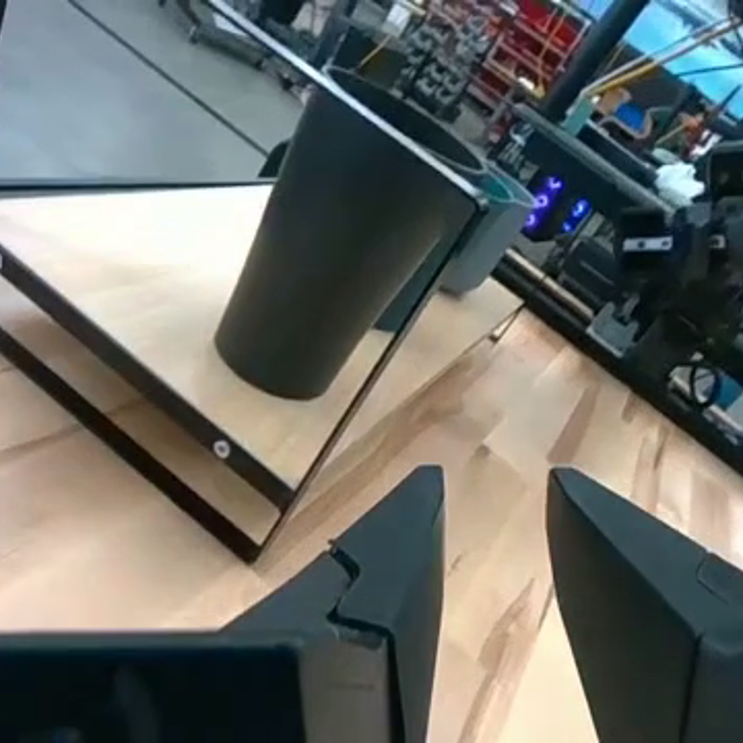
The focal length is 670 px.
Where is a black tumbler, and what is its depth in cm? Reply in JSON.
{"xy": [364, 207], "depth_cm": 25.9}
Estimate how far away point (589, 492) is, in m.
0.094
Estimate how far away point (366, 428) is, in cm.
34.8
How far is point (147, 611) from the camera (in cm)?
25.2
